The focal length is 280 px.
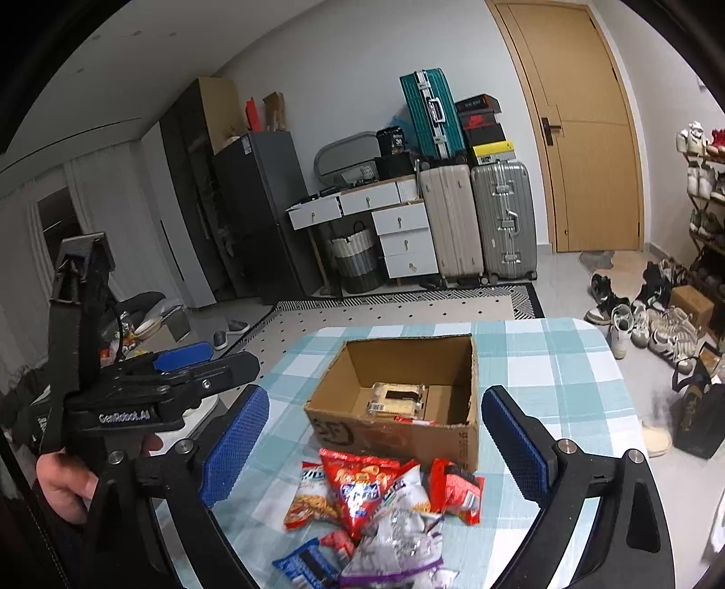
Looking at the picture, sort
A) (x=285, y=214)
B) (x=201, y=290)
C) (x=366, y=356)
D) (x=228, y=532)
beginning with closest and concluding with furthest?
(x=228, y=532), (x=366, y=356), (x=285, y=214), (x=201, y=290)

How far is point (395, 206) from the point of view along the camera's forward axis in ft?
6.77

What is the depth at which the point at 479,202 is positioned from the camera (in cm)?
182.4

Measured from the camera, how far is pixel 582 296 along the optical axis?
4.850ft

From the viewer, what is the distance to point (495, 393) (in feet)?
0.33

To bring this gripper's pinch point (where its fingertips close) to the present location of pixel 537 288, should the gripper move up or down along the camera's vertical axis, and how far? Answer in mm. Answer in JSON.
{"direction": "up", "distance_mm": 225}

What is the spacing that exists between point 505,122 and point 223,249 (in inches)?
123.16

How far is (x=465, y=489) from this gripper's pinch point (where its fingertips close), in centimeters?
22.3

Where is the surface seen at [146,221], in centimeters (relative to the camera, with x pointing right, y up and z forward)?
(-295.1, 120.1, 253.3)

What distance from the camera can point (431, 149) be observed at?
5.947ft

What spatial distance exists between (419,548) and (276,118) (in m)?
3.12

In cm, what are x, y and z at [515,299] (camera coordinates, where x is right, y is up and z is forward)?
(95.0, 10.3, 172.2)

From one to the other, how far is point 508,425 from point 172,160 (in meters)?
3.71

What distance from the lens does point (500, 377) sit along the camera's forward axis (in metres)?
0.45

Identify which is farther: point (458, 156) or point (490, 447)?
point (458, 156)

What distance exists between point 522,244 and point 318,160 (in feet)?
6.70

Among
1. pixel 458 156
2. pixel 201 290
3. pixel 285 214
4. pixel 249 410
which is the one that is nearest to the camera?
pixel 249 410

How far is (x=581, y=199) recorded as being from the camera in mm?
1905

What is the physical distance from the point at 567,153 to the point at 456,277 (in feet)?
5.37

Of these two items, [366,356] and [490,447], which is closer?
[490,447]

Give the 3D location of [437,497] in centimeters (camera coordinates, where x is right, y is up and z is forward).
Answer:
(6.6, -19.4, 24.3)

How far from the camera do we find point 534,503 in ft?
0.78

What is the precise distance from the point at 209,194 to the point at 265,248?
0.99m

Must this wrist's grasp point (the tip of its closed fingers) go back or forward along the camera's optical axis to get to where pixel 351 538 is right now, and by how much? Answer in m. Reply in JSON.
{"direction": "forward", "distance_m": 0.090}

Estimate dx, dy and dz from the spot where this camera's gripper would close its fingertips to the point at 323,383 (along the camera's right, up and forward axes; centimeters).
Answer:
(-7.7, -6.4, 26.2)

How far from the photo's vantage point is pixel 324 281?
9.050 feet

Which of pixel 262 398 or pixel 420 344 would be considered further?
pixel 420 344
